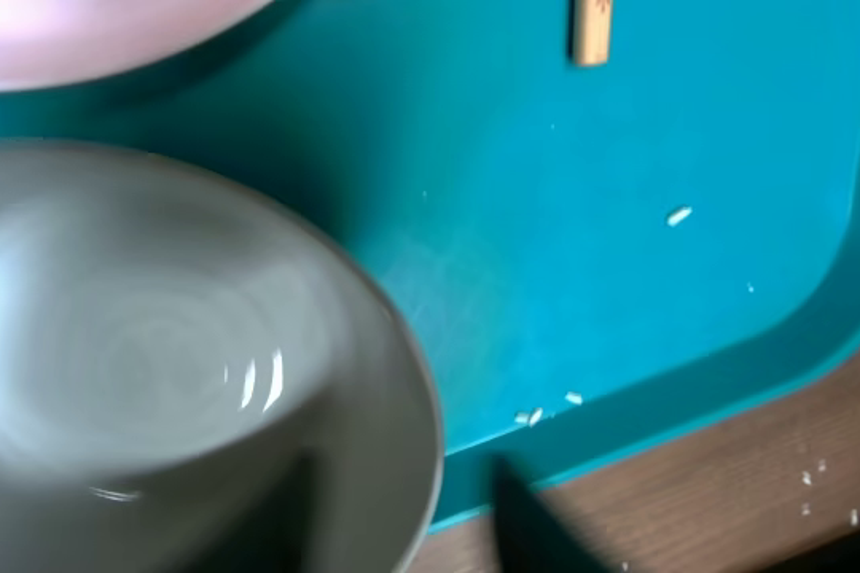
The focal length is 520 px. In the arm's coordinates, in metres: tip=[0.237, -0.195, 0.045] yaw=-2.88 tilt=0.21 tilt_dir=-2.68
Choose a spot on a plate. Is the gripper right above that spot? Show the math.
Plate: at (37, 510)
Spot straight below the gripper: (375, 378)
Gap right in the image ≈ -0.085 m
Gap up in the image ≈ -0.034 m
Image right, in the arm's axes = (cos(yaw), sin(yaw)) = (cos(-2.88), sin(-2.88)) = (-0.966, -0.259)
Image up, in the arm's axes = (-sin(yaw), cos(yaw)) = (0.259, -0.966)
Move = gap right × image right + gap up × image up = -0.085 × (-0.966, -0.259) + (-0.034) × (0.259, -0.966) = (0.073, 0.055) m
Goal = tip + move = (0.237, -0.195) + (0.073, 0.055) = (0.310, -0.140) m
Distance to move = √(0.073² + 0.055²) = 0.091 m
Lined up (within 0.02 m)? 0.091 ≥ 0.02, so no
